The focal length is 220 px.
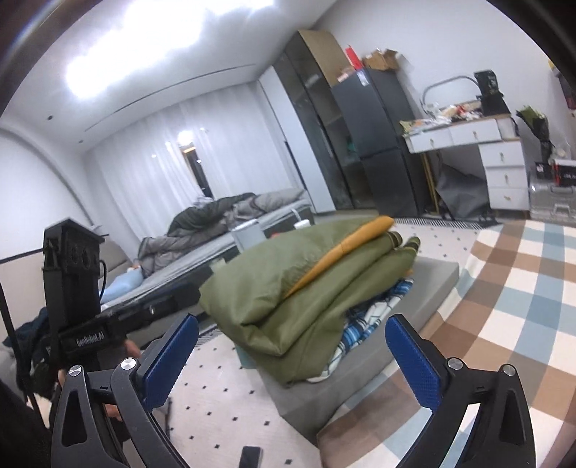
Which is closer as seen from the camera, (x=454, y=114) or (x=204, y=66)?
(x=454, y=114)

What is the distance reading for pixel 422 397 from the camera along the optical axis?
0.197 feet

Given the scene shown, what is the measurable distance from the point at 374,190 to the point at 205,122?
2.290 m

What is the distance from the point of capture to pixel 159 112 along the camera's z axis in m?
2.379

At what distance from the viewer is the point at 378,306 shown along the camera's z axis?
0.844ft

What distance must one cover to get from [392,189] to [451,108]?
887 mm

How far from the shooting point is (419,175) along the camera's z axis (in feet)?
5.111

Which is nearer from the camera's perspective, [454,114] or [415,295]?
[415,295]

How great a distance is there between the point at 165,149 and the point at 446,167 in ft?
10.284

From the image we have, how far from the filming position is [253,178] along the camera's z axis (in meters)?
2.809

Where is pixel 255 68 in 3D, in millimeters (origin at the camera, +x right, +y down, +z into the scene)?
(-440, -2221, 2354)

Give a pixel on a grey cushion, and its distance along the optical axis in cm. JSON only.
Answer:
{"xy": [373, 350], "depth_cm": 20.8}

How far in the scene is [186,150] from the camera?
2549mm

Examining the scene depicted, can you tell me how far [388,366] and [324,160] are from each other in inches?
93.59

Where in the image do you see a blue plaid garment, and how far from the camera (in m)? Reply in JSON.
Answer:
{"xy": [374, 317], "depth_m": 0.246}

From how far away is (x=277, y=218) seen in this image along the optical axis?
141.3cm

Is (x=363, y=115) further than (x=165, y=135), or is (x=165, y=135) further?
(x=165, y=135)

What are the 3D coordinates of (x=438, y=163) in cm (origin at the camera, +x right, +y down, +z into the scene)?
(129.4, -63.2, 155.6)

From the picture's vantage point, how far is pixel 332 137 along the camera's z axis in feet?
6.897
